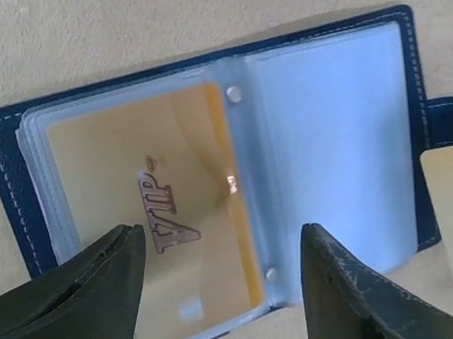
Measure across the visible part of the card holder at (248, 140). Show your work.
True span ≈ 17.1 cm
Opposite edges: (24, 256), (443, 98)
Span in pixels = sqrt((443 - 24)^2 + (256 - 98)^2) = 448 px
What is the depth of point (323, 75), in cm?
17.6
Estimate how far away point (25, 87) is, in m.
0.15
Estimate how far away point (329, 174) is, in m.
0.18
